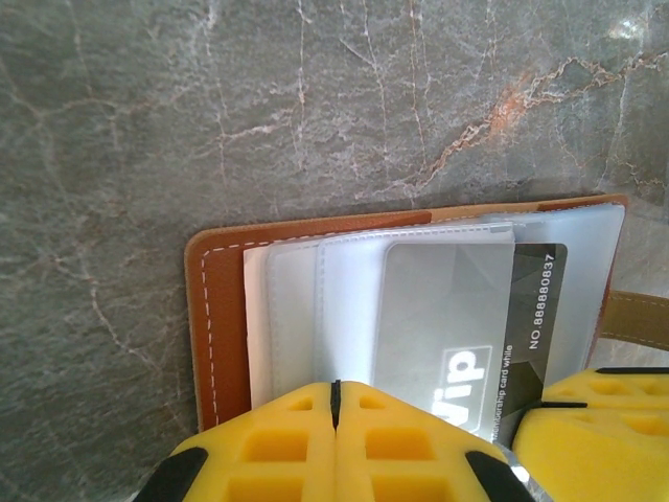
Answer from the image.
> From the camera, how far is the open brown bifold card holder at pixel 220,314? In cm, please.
7.9 centimetres
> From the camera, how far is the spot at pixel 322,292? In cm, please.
8.8 centimetres
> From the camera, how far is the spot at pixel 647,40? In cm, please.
13.8 centimetres
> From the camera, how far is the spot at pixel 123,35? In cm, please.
6.1 centimetres
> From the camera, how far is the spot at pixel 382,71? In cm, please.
8.6 centimetres
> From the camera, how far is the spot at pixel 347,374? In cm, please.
9.6 centimetres
